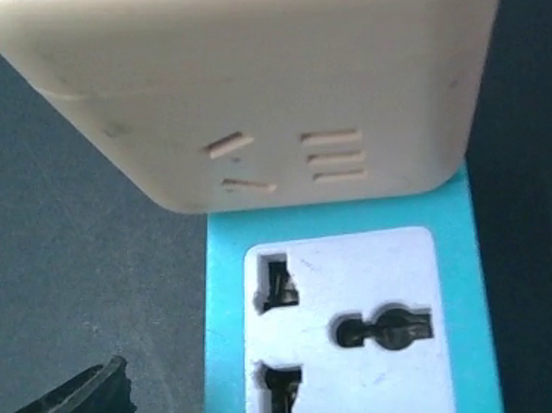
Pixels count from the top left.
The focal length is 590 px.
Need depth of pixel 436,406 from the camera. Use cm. ~9.1 centimeters
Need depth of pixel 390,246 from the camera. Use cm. ~10.2 centimeters
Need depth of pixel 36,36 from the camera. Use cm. ~6.5 centimeters
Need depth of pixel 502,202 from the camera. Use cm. ~13.1 centimeters
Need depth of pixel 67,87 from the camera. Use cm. ~7.3 centimeters
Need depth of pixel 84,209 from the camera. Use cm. ~16.0 centimeters
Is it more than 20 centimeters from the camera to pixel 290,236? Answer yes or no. no
